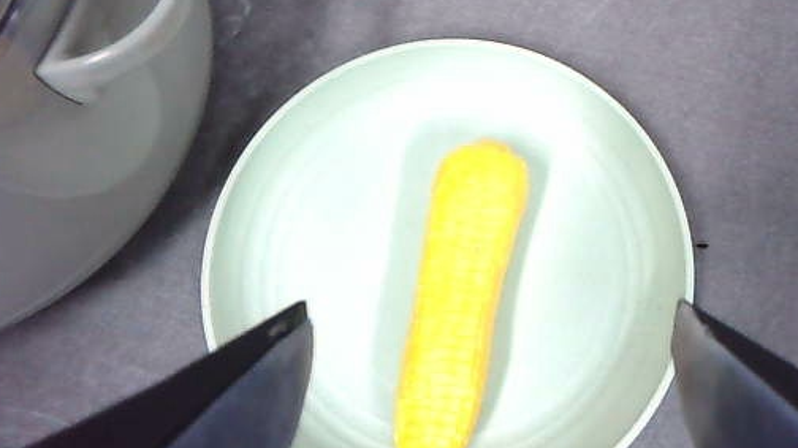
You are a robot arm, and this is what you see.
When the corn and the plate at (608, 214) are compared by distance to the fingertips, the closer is the corn.
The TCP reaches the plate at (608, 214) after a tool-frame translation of 5.2 cm right, 5.7 cm down and 17.6 cm forward.
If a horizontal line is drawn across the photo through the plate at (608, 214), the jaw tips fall below it.
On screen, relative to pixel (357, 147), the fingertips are lower.
